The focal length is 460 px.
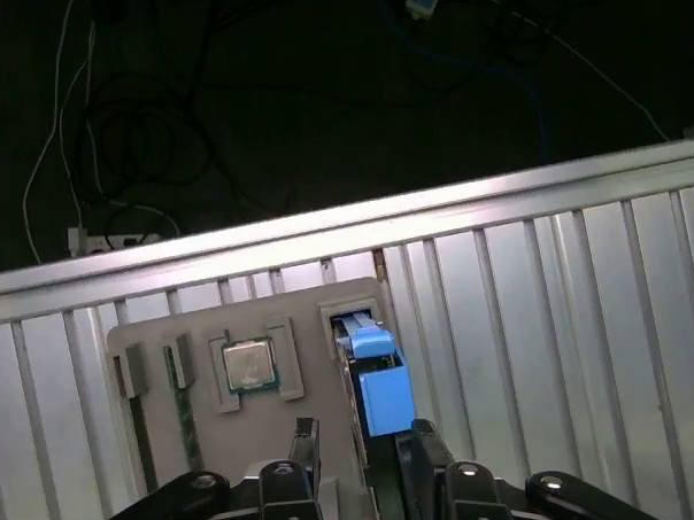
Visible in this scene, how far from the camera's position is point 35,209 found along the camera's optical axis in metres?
1.166

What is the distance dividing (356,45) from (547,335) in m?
1.048

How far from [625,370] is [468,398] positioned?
0.417 feet

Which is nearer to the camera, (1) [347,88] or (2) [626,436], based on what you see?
(2) [626,436]

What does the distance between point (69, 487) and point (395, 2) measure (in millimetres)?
1252

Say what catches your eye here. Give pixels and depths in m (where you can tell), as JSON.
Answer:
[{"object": "disk", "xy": [383, 394], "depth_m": 0.188}, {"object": "memory stick", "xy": [186, 411], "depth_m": 0.323}, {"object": "processor chip", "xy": [247, 366], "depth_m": 0.324}, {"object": "grey fixture plate", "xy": [317, 312]}]

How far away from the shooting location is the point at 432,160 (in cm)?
119.6

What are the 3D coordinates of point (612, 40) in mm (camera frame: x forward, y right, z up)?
(1223, 716, 591)

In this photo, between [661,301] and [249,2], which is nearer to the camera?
[661,301]

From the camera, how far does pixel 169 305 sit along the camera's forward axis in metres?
0.343

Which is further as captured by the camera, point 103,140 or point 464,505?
point 103,140

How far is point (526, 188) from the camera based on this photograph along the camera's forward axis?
35.4 cm

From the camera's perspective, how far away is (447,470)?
0.375 ft

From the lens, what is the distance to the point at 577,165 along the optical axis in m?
0.354

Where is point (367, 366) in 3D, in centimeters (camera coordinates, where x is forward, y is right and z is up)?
(19.1, 0.8, -4.5)

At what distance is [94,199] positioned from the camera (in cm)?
116.8

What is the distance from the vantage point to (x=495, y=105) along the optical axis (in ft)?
3.954

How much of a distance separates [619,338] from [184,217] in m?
1.046
